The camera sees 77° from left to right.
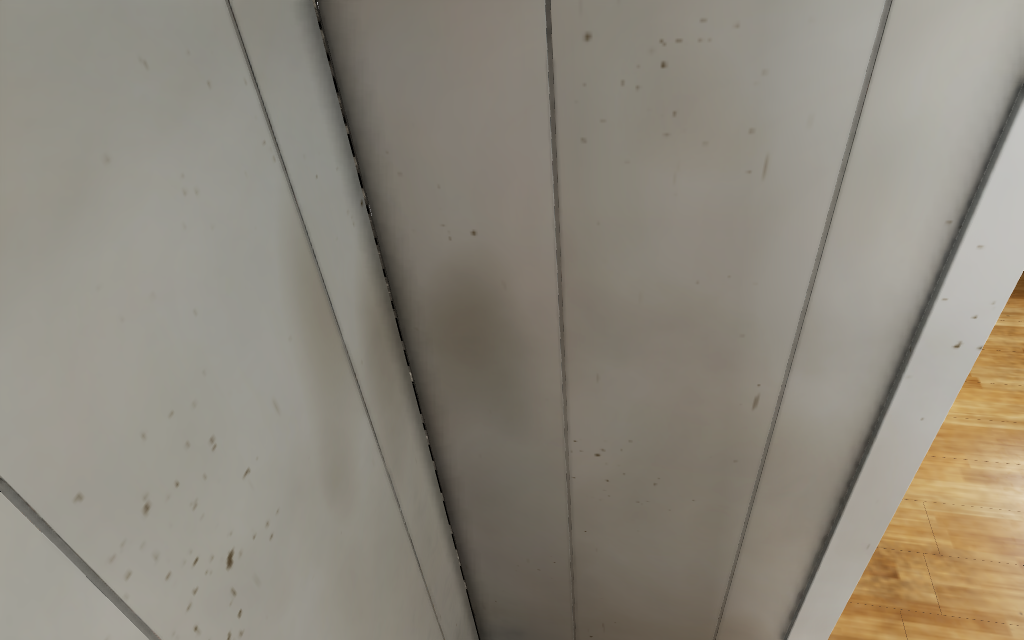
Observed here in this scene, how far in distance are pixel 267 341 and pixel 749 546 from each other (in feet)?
2.49

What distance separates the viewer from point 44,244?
31.8 cm

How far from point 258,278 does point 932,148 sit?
55.1 cm

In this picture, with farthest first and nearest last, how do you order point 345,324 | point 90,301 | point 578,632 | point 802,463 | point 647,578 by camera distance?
point 578,632 > point 647,578 > point 802,463 > point 345,324 > point 90,301

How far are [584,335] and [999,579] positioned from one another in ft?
6.44

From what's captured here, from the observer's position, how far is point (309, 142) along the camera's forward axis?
556 millimetres

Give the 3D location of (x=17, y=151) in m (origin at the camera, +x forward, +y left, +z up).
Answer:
(0.301, 0.230, 0.078)

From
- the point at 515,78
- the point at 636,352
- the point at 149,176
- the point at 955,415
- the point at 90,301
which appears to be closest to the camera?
the point at 90,301

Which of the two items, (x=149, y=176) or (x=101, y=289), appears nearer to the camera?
(x=101, y=289)

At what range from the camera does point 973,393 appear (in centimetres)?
246.6

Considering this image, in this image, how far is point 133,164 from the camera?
369mm

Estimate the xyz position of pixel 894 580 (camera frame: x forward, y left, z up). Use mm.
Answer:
(1950, -1152, -785)

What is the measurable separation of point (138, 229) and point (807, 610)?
105.3cm

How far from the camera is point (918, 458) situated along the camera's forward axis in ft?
2.45

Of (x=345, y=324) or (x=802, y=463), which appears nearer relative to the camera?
(x=345, y=324)

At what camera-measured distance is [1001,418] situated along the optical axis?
7.767ft

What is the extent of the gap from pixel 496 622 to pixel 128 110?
46.21 inches

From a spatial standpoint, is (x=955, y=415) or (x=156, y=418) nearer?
(x=156, y=418)

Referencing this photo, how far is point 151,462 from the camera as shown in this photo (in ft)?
1.30

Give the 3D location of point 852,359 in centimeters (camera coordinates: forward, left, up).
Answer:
(68.7, -36.2, -4.2)

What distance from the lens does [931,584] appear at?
6.337 feet

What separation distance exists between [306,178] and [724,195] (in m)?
0.37

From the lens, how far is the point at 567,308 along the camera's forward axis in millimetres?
717
